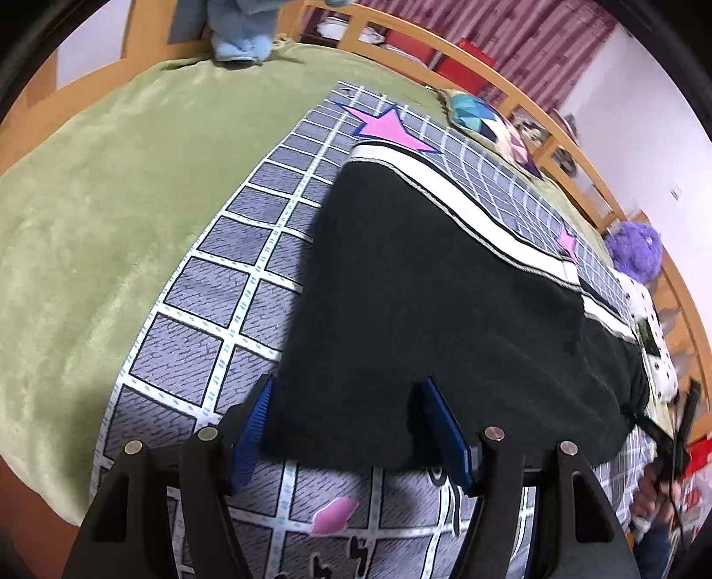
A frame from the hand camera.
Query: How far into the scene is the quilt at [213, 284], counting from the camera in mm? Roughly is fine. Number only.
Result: 128
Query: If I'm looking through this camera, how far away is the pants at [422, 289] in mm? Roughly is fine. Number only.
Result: 162
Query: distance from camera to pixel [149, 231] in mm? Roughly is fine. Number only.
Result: 127
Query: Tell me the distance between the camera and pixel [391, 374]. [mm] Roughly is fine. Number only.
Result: 130
